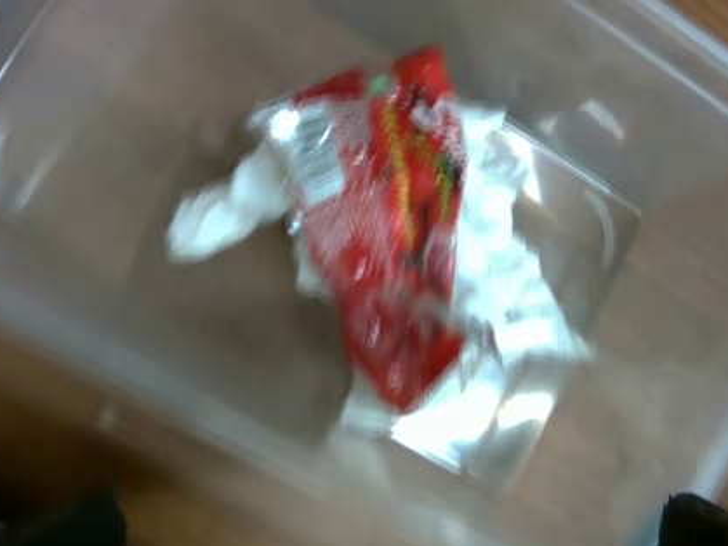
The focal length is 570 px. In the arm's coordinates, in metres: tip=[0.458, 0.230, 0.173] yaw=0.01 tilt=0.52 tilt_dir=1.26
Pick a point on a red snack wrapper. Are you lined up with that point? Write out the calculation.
Red snack wrapper: at (365, 138)
Spot straight below the gripper: (325, 399)
Offset right in the picture ~ 0.010 m
Offset up in the picture ~ 0.102 m
Picture right, in the arm's axes = (cos(yaw), sin(yaw)) = (cos(0.01), sin(0.01)) = (1.000, 0.010)
Picture up, in the arm's axes = (-sin(yaw), cos(yaw)) = (-0.010, 1.000)
Move = offset right * picture right + offset up * picture up = 0.010 * (1.000, 0.010) + 0.102 * (-0.010, 1.000) = (0.009, 0.102) m
New position = tip + move = (0.458, 0.230) + (0.009, 0.102) = (0.467, 0.332) m
Length of the move = sqrt(0.009**2 + 0.102**2) = 0.102 m
Lined up (within 0.02 m)? 0.102 >= 0.02, so no
